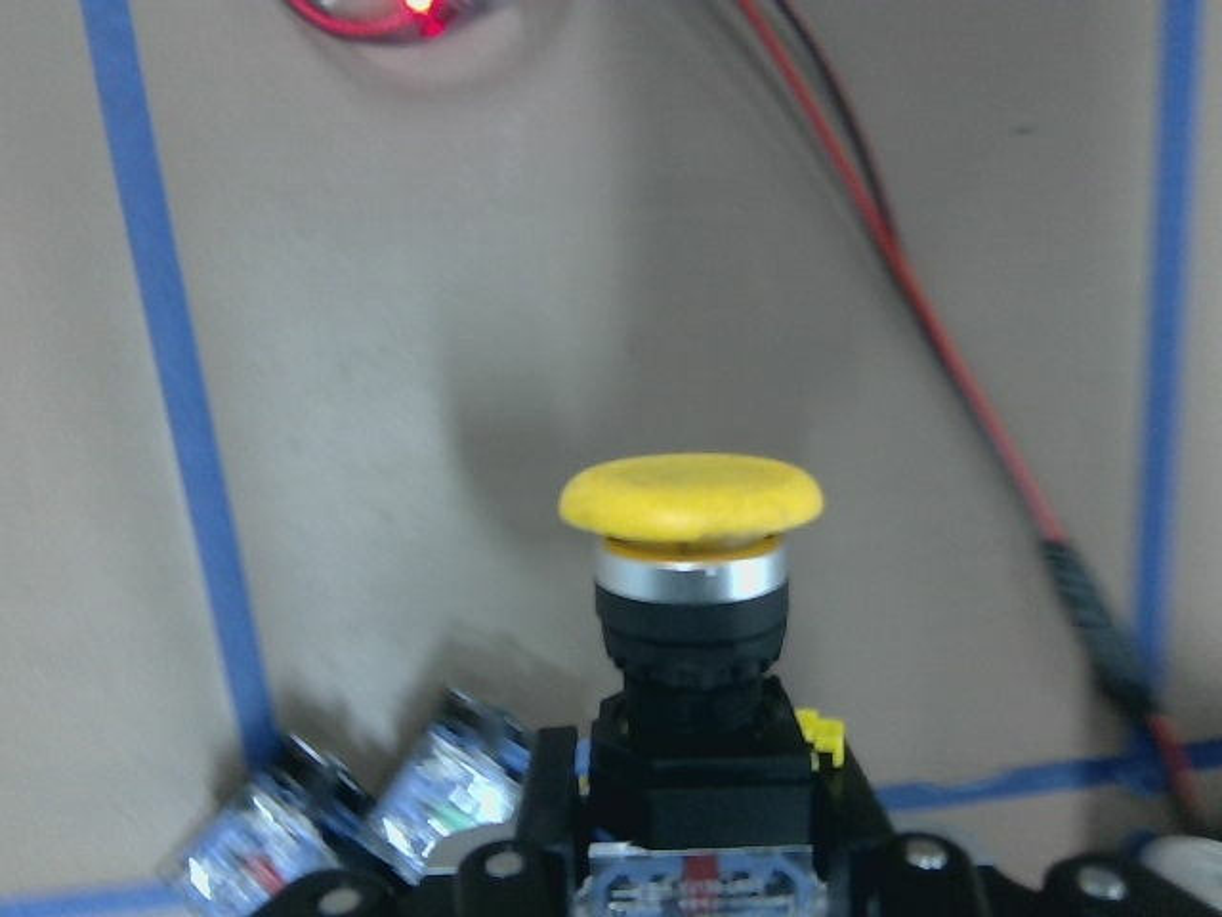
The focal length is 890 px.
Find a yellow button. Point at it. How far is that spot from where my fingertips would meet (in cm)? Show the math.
Where the fingertips would meet: pixel (684, 779), depth ≈ 16.0 cm
Yellow button: pixel (690, 497), depth ≈ 13.6 cm
Forward = object depth - fingertip depth = 13.6 - 16.0 = -2.4 cm
Right of the fingertips ≈ -0.1 cm
Down from the fingertips ≈ -5.2 cm
Straight-line distance = √(forward² + right² + down²) = √((-2.4)² + (-0.1)² + (-5.2)²) = 5.7 cm
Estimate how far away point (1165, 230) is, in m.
0.221
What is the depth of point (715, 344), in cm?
21.9
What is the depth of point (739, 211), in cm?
21.2
